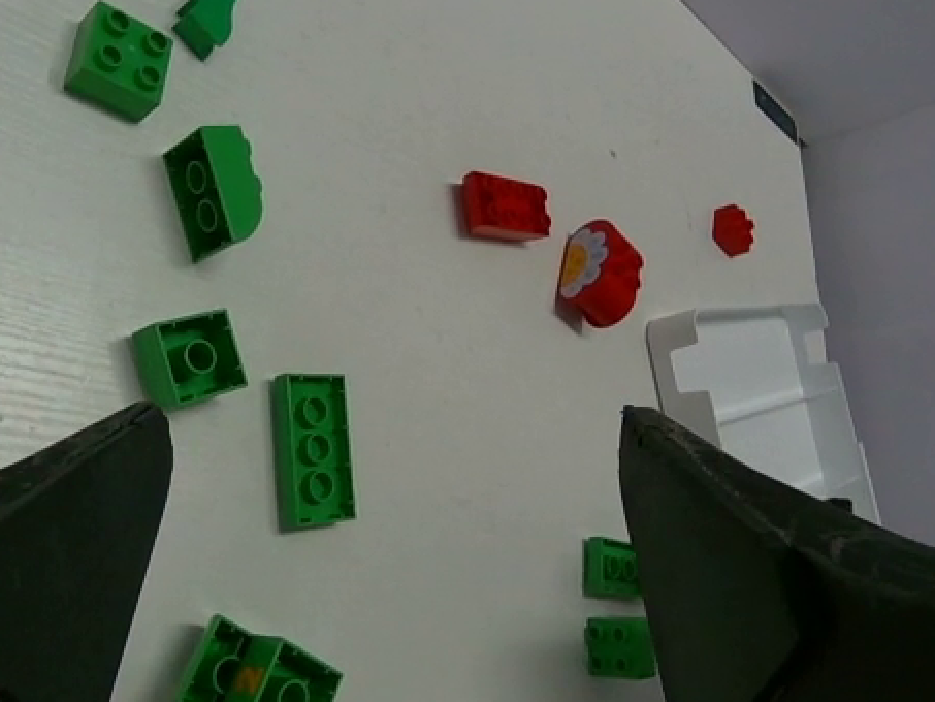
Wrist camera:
To centre the small green lego at column 203, row 25 in the next shot, should the wrist yaw right or left?
left
Which way should I slide the picture under the crop box to centre the small green lego at column 203, row 25, left or right?
right
